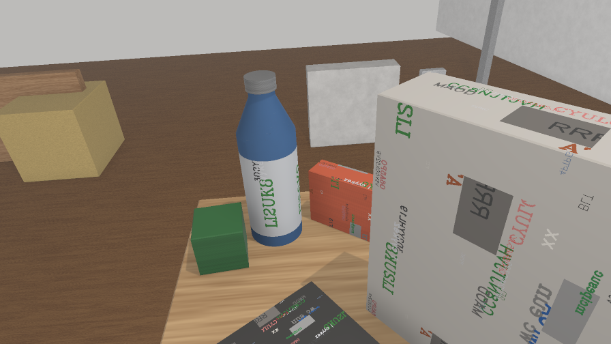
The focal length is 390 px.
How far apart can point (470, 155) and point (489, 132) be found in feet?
0.062

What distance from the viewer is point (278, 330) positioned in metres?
0.334

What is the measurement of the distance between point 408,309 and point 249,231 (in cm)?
21.6

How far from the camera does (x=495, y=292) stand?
244 mm

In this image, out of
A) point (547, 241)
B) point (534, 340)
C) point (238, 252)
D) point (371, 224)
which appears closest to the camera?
point (547, 241)

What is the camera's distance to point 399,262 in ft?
0.990

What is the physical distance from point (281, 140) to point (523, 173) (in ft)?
0.737

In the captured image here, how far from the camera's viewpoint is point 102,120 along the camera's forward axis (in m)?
2.451

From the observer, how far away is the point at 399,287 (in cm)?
31.5

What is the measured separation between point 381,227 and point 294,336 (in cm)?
12.0

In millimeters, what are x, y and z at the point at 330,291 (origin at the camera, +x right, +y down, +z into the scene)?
(25, 118, 387)

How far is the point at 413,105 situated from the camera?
23.5cm

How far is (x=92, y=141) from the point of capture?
2.304 meters

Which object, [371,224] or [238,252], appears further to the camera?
[238,252]

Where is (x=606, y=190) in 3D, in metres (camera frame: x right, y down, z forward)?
(0.134, 0.008, 0.174)

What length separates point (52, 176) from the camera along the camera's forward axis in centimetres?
233.1

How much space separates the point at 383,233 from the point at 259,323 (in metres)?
0.137

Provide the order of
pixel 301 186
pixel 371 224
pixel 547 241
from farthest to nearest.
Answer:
pixel 301 186 → pixel 371 224 → pixel 547 241

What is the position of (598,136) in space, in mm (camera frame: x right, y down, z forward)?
(143, -17, 191)

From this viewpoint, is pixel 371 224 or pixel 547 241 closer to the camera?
pixel 547 241

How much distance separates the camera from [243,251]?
0.404 meters

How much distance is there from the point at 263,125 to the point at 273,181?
0.060 m

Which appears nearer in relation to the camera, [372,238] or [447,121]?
[447,121]
